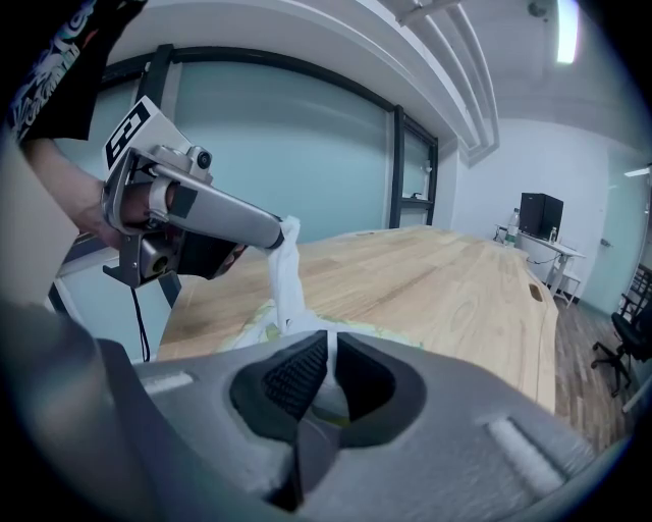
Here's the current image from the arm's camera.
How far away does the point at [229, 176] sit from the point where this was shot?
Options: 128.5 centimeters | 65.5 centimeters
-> 65.5 centimeters
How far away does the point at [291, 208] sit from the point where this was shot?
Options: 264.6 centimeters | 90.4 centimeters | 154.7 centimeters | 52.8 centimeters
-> 90.4 centimeters
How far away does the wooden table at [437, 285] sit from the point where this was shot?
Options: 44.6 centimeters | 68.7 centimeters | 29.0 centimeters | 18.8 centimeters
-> 29.0 centimeters
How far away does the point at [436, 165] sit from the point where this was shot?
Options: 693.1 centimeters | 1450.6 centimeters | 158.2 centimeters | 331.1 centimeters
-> 158.2 centimeters
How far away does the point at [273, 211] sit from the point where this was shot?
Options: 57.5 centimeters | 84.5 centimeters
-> 84.5 centimeters
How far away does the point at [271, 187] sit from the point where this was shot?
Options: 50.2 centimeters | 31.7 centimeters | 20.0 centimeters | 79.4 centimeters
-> 79.4 centimeters
